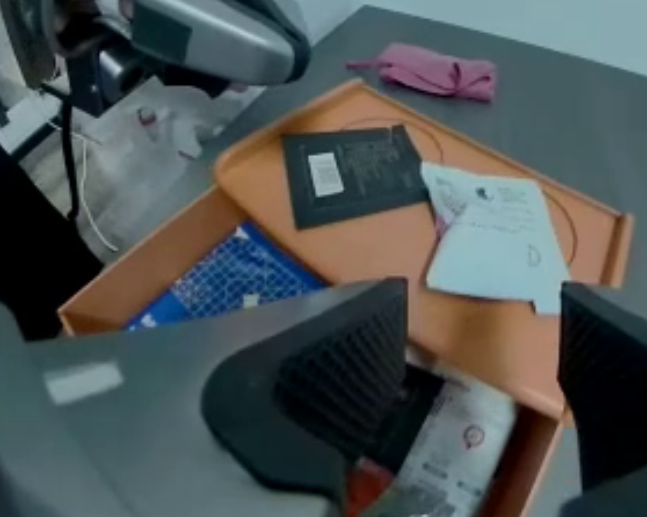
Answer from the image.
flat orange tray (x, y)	column 376, row 251
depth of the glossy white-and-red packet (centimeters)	19.1
